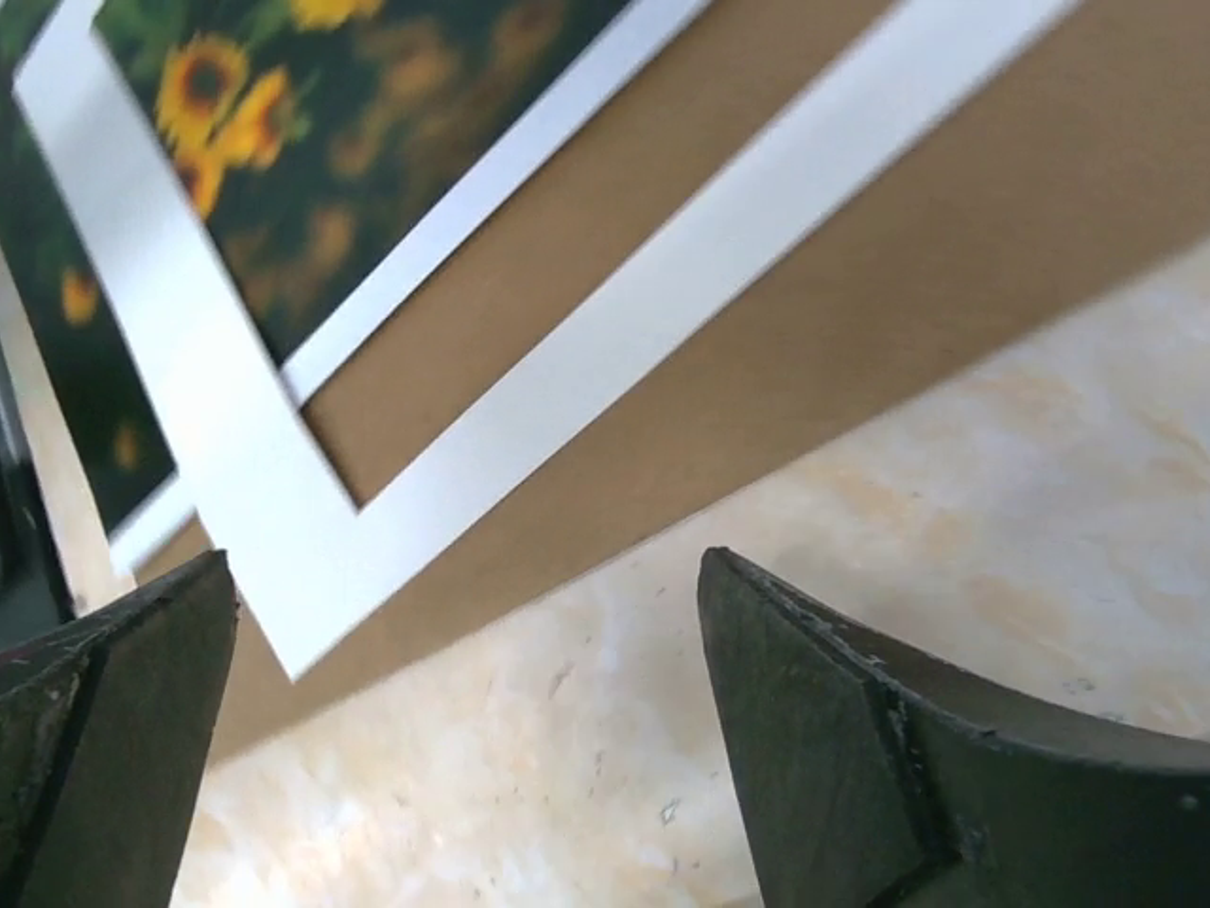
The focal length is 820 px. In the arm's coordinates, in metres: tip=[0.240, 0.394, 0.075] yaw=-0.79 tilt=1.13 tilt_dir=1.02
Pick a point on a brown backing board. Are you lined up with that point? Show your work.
Brown backing board: at (1114, 152)
Going straight down, the gripper lands at: (579, 586)
Gap right in the picture ≈ 0.116 m
Gap up in the picture ≈ 0.080 m
Picture right, in the arm's axes = (cos(yaw), sin(yaw)) = (cos(-0.79), sin(-0.79)) = (0.704, -0.710)
Picture up, in the arm's axes = (-sin(yaw), cos(yaw)) = (0.710, 0.704)
Move = gap right × picture right + gap up × picture up = 0.116 × (0.704, -0.710) + 0.080 × (0.710, 0.704) = (0.138, -0.026) m
Target = tip + move = (0.240, 0.394) + (0.138, -0.026) = (0.378, 0.368) m
Length of the move = √(0.138² + (-0.026)²) = 0.140 m
Lined up (within 0.02 m)? 0.140 ≥ 0.02, so no
